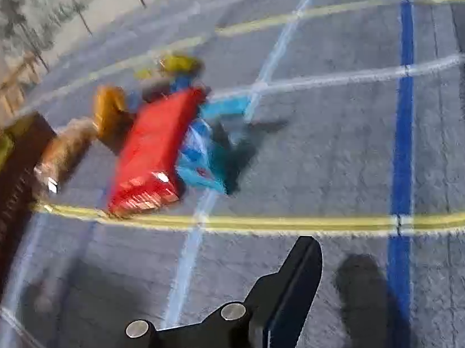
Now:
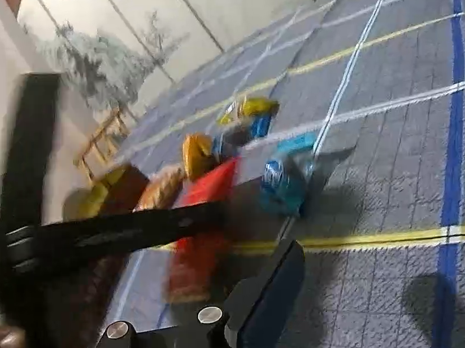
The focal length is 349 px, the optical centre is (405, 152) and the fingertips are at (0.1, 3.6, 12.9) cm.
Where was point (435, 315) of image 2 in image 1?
[388, 311]
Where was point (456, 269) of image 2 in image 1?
[409, 262]
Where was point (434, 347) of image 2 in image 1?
[390, 346]
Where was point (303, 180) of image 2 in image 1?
[229, 149]
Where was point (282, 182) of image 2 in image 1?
[206, 150]
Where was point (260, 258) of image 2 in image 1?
[176, 234]
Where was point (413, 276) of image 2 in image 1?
[360, 267]
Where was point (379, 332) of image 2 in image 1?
[323, 330]
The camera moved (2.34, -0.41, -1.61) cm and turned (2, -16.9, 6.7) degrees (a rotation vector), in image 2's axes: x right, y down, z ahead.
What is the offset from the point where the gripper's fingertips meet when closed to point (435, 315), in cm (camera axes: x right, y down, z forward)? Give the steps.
In image 1: (388, 311)
Lens distortion: large, but it mostly cancels out here
Corrected for the turn = (388, 311) rotated by (-2, 16.9, -6.7) degrees = (514, 327)
Parallax in x = 514 - 435 = 79 px
Pixels from centre = 514 - 405 = 109 px
Depth = (focal length * move right - pixels from centre * move ahead) / parallax = (349 * 2.34 - 109 * (-1.61)) / 79 = (816.66 - (-175.49)) / 79 = 992.15 / 79 = 12.6 cm
Right of the camera ~ 1.2 cm
Down from the camera ~ 6.4 cm
From the fingertips = (right, down, depth) - fingertips = (1.2, 6.4, 12.6) - (0.1, 3.6, 12.9) = (1.1, 2.8, -0.3) cm
Is that point where the fingertips would close? no
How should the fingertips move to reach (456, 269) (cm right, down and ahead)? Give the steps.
In image 1: (409, 262)
Lens distortion: small
Corrected for the turn = (409, 262) rotated by (-2, 16.9, -6.7) degrees = (531, 274)
Parallax in x = 531 - 456 = 75 px
Pixels from centre = 531 - 405 = 126 px
Depth = (focal length * move right - pixels from centre * move ahead) / parallax = (349 * 2.34 - 126 * (-1.61)) / 75 = (816.66 - (-202.86)) / 75 = 1019.52 / 75 = 13.6 cm
Right of the camera ~ 2.1 cm
Down from the camera ~ 4.8 cm
From the fingertips = (right, down, depth) - fingertips = (2.1, 4.8, 13.6) - (0.1, 3.6, 12.9) = (2.0, 1.2, 0.7) cm
Is that point where the fingertips would close? maybe
